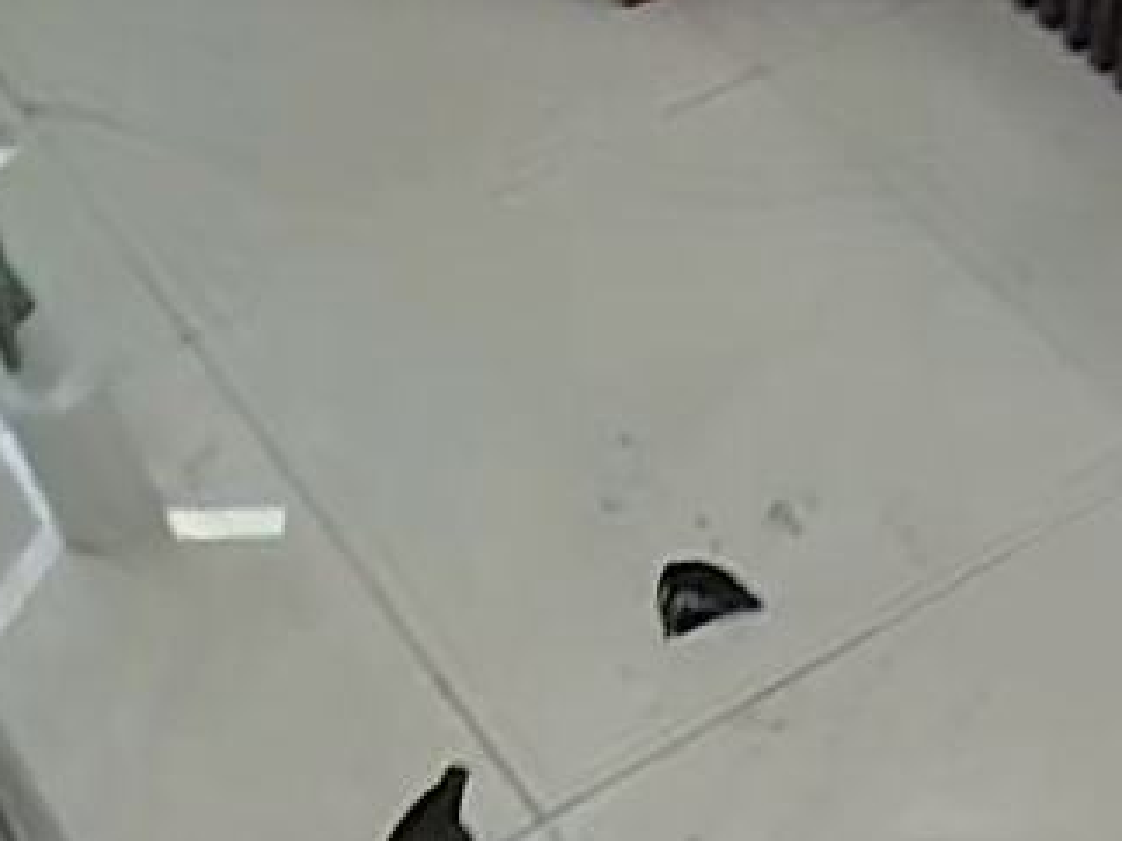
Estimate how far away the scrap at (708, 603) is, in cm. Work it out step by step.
Endpoints: (655, 603), (763, 603)
Real span ≈ 8.5 cm
Span in the image = 763 - 655 = 108 px
Focal length ≈ 2040 px
Depth = focal length × real span / span in the image = 2040 × 8.5 / 108 = 160.6 cm
